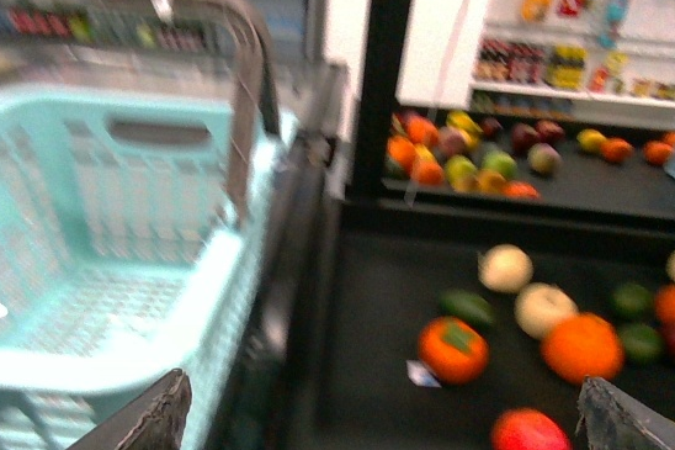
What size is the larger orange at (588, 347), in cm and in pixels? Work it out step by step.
Actual size ≈ 11.0 cm
Endpoints: (559, 376), (612, 324)
Size in pixels = √((612 − 559)² + (376 − 324)²) = 74 px
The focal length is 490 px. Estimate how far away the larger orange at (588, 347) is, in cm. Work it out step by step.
Distance = focal length × actual size ÷ size in pixels = 490 × 11.0 ÷ 74 = 72.8 cm
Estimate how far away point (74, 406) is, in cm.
19.4
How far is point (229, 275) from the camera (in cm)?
26.9
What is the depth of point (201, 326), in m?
0.223
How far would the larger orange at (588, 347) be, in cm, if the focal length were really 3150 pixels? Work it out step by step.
Distance = focal length × actual size ÷ size in pixels = 3150 × 11.0 ÷ 74 = 468.2 cm
